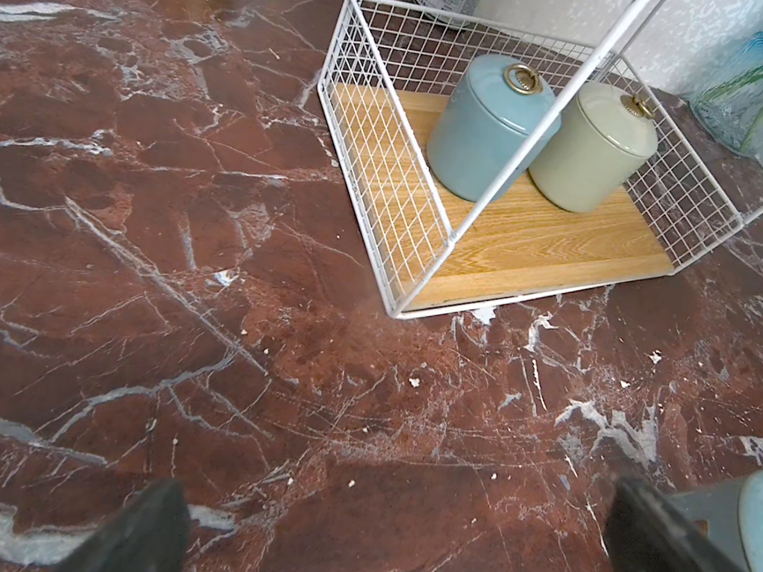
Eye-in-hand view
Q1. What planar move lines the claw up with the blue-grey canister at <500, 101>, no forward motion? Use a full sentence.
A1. The sideways and vertical offset from the gripper's axis to the blue-grey canister at <500, 101> is 67 millimeters right and 24 millimeters up.

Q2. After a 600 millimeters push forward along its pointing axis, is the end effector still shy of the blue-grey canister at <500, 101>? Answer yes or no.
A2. No

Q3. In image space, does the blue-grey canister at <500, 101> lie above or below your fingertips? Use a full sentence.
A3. The blue-grey canister at <500, 101> appears above the fingertips in the picture.

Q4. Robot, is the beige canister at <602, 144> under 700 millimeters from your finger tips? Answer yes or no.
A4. Yes

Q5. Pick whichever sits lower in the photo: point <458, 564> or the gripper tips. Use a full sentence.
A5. Point <458, 564> is lower in the photo.

